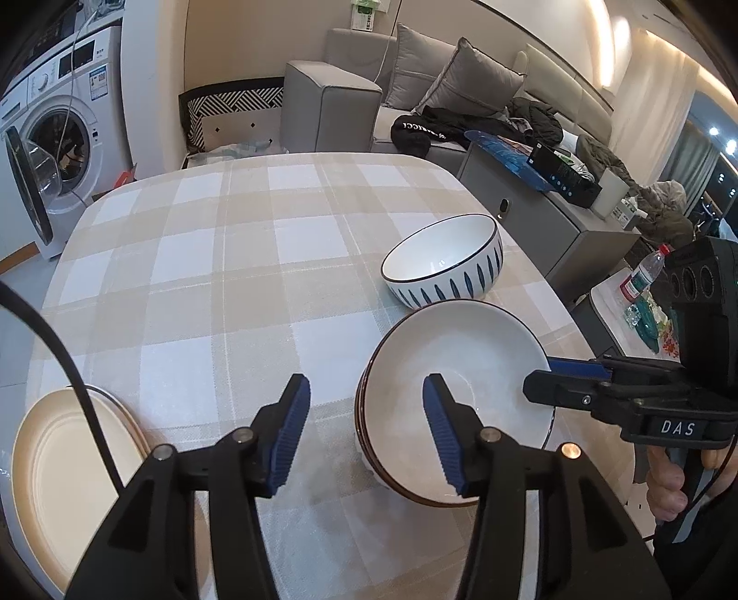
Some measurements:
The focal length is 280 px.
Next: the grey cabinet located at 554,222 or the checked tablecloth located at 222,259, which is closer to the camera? checked tablecloth
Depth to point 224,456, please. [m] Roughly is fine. 0.06
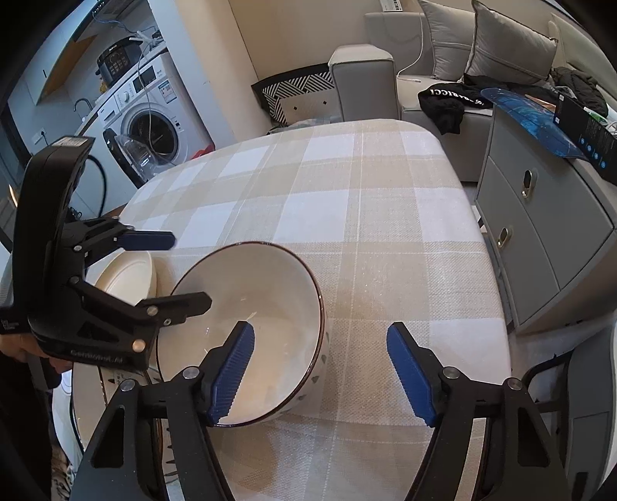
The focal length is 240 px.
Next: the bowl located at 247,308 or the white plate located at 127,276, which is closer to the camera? bowl
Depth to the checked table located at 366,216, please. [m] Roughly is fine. 0.23
